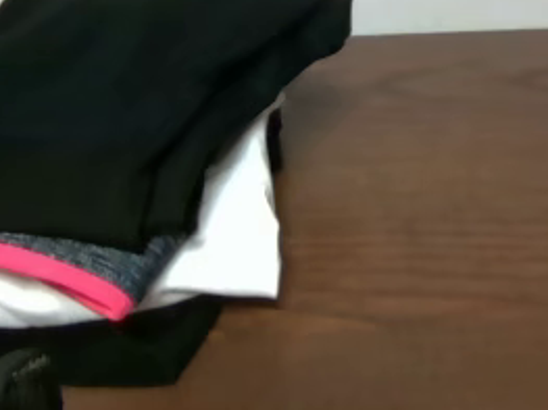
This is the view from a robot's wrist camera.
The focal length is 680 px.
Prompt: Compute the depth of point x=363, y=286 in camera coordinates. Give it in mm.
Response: 347 millimeters

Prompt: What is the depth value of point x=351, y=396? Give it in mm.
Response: 295 millimeters

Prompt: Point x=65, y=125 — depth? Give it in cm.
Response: 31.8 centimeters

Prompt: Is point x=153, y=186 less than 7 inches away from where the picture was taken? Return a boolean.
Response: false

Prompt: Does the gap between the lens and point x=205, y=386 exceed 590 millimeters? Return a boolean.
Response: false

